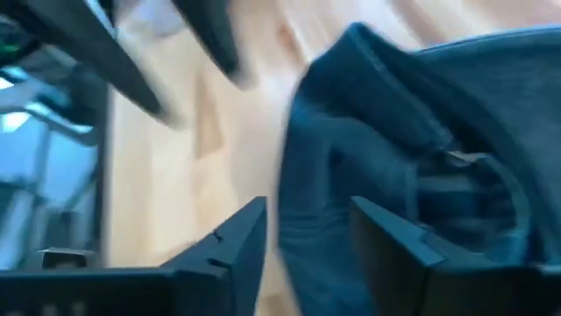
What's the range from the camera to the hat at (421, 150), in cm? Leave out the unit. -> 16.0
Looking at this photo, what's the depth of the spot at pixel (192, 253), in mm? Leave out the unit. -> 63
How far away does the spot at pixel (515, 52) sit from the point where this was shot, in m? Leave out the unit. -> 0.154
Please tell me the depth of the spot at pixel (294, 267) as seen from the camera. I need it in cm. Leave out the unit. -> 17.5
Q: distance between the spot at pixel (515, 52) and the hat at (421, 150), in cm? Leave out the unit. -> 7.3
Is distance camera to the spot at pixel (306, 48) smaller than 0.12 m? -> no
